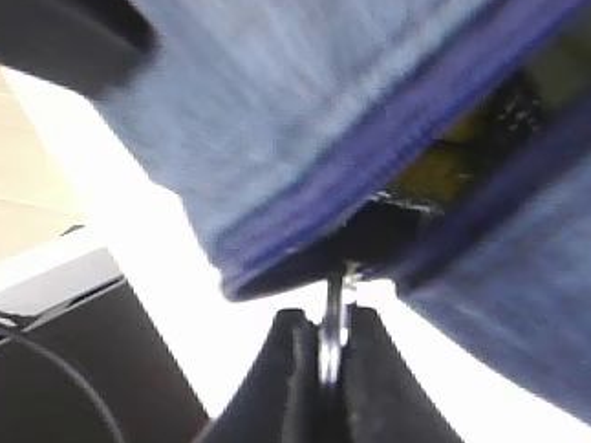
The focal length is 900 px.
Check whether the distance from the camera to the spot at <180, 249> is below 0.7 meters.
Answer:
yes
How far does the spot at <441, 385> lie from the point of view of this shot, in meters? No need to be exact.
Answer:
0.27 meters
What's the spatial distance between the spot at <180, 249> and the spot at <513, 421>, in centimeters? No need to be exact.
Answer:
12 centimeters
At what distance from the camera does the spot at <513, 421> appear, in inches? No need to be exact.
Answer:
10 inches
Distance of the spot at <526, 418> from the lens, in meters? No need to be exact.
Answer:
0.25 meters
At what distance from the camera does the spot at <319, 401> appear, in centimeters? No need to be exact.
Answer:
10 centimeters
